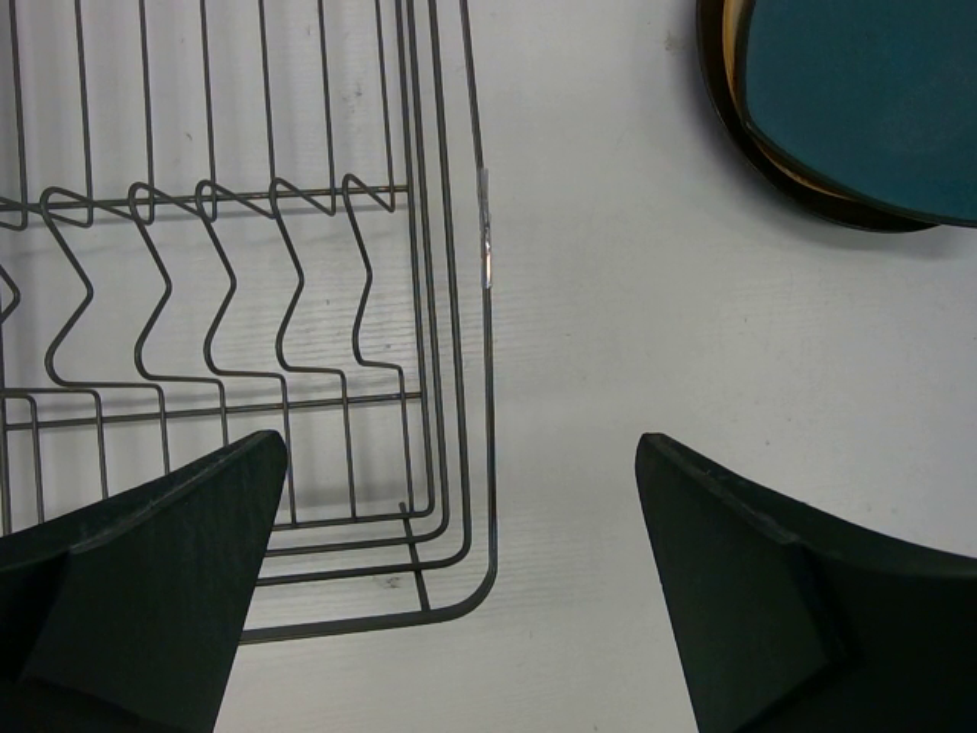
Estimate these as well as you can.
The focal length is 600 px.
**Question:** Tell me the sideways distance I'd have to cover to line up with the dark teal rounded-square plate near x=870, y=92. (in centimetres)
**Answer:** Right by 21.8 cm

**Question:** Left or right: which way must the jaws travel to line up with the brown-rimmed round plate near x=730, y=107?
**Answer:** Right

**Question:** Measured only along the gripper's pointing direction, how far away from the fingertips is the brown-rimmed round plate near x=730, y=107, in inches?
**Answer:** 9.1 in

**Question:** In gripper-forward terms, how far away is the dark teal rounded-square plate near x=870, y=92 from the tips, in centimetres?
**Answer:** 24.5 cm

